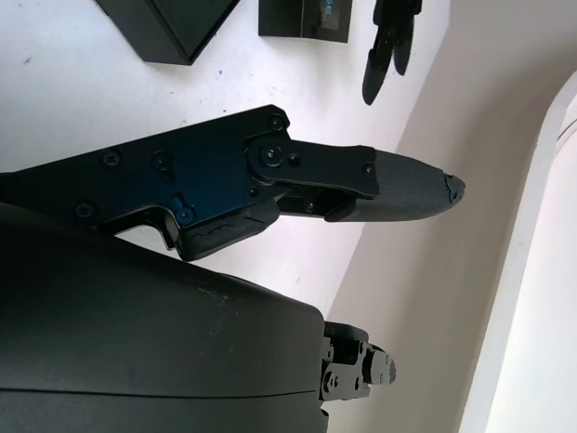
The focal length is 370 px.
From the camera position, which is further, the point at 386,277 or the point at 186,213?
the point at 386,277

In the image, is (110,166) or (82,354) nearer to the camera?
(82,354)

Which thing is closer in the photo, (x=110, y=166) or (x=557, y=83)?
(x=110, y=166)

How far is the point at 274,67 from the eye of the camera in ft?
1.008

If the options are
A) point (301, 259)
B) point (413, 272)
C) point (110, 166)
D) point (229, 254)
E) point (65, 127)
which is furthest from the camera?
point (413, 272)

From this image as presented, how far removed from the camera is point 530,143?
2.501ft

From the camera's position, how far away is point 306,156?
3.64 inches

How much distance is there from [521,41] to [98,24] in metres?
0.955

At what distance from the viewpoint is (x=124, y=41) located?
195 mm

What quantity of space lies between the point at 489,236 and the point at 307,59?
0.589 m

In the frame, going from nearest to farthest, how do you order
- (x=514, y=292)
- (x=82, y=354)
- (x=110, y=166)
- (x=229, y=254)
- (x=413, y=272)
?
(x=82, y=354) < (x=110, y=166) < (x=229, y=254) < (x=514, y=292) < (x=413, y=272)

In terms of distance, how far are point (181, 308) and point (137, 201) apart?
0.086 ft

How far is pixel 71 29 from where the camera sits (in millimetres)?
173

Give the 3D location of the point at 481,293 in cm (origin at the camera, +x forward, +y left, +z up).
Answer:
(71.1, -38.2, -15.2)

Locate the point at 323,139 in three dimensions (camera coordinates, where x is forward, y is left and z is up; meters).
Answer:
(0.420, -0.041, 0.088)

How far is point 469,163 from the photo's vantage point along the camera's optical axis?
80.2 centimetres

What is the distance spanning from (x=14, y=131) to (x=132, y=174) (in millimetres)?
129

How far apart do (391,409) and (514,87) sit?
74.3cm

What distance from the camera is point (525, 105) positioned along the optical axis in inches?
31.03

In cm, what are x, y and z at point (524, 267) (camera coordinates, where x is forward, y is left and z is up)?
(59.1, -39.0, -8.4)

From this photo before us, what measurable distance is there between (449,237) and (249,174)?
0.766 m

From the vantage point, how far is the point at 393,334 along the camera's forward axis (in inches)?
29.28

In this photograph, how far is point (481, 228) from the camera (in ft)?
2.459
